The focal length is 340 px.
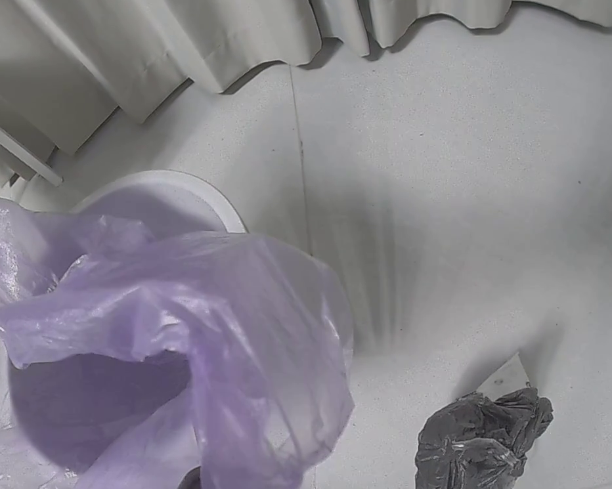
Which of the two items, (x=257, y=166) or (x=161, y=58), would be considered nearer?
(x=257, y=166)

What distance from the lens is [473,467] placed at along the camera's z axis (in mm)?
169

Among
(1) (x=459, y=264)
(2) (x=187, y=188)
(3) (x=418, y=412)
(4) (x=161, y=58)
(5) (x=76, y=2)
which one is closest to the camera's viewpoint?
(2) (x=187, y=188)

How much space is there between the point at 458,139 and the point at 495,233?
0.153 meters

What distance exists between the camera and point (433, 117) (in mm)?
509

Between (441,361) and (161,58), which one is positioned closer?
(441,361)

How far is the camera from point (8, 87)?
0.518 metres

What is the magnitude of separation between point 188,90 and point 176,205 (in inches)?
23.17

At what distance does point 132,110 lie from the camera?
2.132ft

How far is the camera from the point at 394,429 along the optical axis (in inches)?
12.80

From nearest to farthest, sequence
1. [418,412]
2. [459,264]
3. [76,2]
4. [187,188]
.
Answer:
1. [187,188]
2. [418,412]
3. [459,264]
4. [76,2]

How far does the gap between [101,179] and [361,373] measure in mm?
650

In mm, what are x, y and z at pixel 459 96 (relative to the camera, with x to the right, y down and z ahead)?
(247, -233, 519)

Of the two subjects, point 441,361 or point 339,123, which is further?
point 339,123

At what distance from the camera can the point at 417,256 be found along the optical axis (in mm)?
412

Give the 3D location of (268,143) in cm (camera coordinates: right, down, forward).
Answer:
(-5.9, -17.0, 56.4)

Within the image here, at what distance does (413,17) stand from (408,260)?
1.522ft

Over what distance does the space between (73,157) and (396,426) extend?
35.52 inches

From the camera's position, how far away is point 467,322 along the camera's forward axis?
0.363m

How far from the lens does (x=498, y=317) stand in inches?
14.09

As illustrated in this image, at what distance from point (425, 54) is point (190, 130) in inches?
18.18

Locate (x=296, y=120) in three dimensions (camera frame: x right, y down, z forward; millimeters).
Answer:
(-11, -211, 574)

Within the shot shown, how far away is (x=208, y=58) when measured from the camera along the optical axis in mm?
573
